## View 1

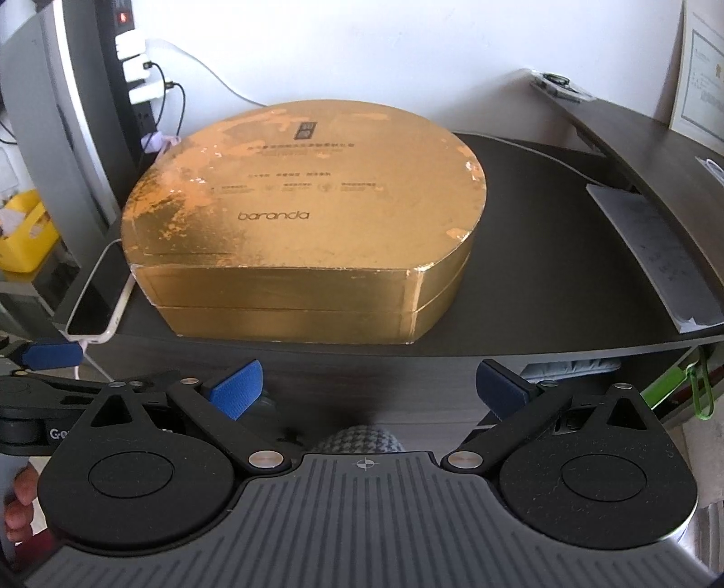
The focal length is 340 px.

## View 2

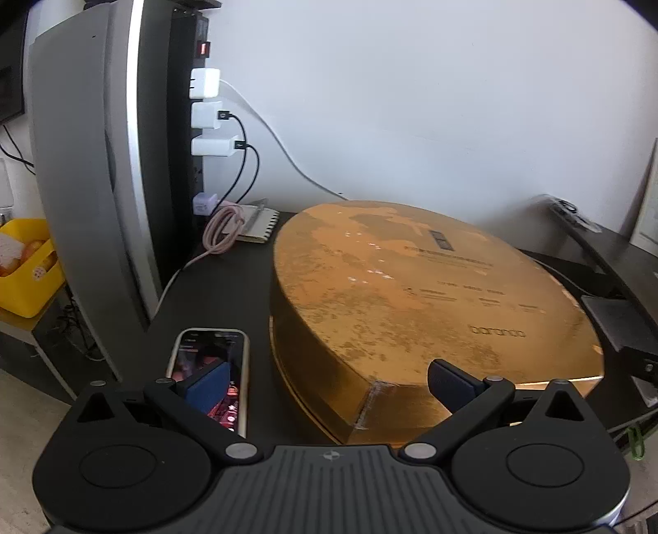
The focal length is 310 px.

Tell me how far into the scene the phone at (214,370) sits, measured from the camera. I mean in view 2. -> Maybe 11.5 centimetres.
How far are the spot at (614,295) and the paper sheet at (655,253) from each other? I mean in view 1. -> It comes to 14.1 centimetres.
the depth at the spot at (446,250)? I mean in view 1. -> It's roughly 22.8 centimetres from the lens.
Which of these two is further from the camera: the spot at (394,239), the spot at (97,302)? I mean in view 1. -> The spot at (97,302) is the more distant one.
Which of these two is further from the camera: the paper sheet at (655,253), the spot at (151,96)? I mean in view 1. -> The spot at (151,96) sits farther back.
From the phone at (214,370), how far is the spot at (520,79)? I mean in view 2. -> About 65.5 centimetres.
